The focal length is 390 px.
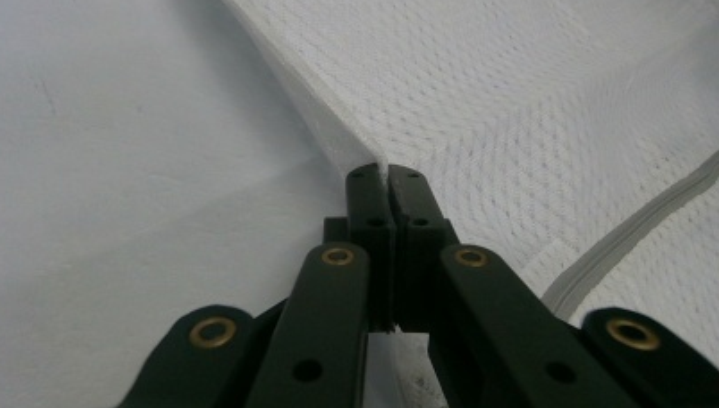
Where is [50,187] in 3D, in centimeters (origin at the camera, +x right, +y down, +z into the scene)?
(-7.4, -0.4, 9.1)

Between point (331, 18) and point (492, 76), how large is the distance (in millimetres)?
77

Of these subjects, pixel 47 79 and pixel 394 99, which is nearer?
pixel 47 79

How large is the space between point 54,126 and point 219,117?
0.040 metres

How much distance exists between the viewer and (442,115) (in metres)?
0.153

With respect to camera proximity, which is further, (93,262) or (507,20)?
(507,20)

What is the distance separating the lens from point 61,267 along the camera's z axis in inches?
3.41

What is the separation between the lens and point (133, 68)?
11.0 cm

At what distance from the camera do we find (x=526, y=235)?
0.483ft

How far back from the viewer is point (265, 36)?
0.122m

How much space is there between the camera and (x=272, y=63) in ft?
0.383

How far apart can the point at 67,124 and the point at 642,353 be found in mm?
130

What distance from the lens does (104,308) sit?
87 mm

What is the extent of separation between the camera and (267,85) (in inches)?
4.60

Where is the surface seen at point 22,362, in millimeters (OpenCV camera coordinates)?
(-69, 32, 78)

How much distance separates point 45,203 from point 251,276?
0.166ft

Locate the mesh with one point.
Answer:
(532, 110)

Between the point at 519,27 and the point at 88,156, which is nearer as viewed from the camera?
the point at 88,156
